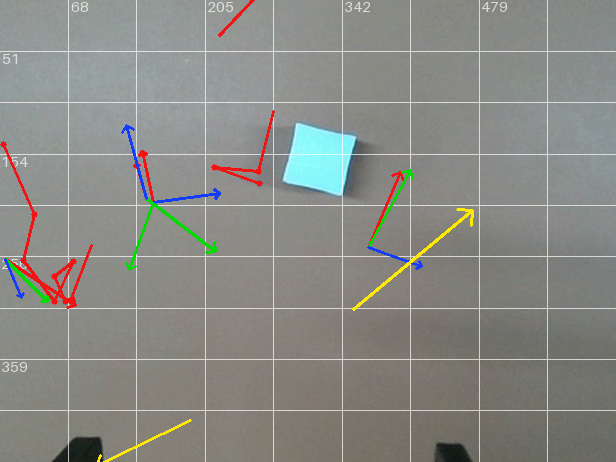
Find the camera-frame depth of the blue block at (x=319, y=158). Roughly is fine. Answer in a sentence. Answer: The estimated depth of the blue block at (x=319, y=158) from the camera is 549 millimetres.
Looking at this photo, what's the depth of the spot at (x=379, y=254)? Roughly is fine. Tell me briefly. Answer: The spot at (x=379, y=254) sits 624 millimetres from the camera.
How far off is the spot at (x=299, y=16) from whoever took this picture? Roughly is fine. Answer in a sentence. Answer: The spot at (x=299, y=16) has a depth from the camera of 597 millimetres.
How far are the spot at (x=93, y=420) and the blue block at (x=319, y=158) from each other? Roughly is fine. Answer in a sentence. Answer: Between the spot at (x=93, y=420) and the blue block at (x=319, y=158), the distance is 411 millimetres.
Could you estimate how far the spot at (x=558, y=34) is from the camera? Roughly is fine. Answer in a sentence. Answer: The spot at (x=558, y=34) has a depth from the camera of 595 millimetres.
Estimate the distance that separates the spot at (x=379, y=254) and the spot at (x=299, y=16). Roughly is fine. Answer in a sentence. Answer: A string stretched from the spot at (x=379, y=254) to the spot at (x=299, y=16) would measure 266 millimetres.
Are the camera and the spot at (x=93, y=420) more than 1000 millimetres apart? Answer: No.
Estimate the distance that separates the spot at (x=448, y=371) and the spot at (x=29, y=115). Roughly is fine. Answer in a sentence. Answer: The 3D distance between the spot at (x=448, y=371) and the spot at (x=29, y=115) comes to 546 millimetres.
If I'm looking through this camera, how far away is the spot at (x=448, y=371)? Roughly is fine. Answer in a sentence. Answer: From where the picture was taken, the spot at (x=448, y=371) is about 637 millimetres away.
